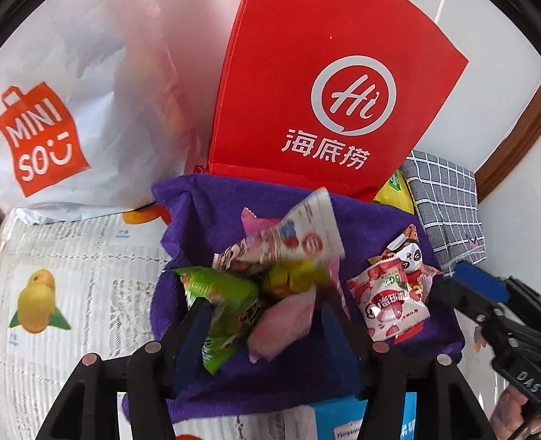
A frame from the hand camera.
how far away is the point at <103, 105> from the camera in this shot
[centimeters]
11 cm.
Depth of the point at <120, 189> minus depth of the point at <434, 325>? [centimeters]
-5 cm.
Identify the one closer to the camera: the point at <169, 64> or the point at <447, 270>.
The point at <169, 64>.
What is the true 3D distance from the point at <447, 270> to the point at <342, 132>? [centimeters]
26 cm.
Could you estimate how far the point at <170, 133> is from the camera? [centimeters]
18 cm.
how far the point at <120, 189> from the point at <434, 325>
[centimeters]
39 cm.
